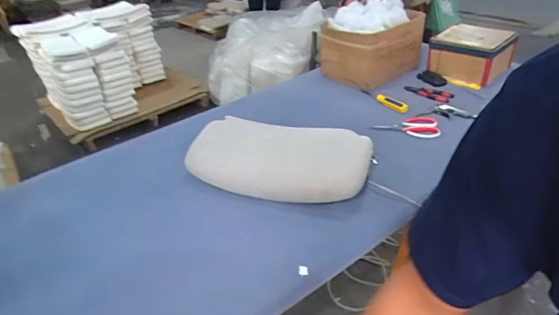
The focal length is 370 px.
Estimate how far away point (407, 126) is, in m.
1.034
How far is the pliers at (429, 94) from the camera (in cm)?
120.1
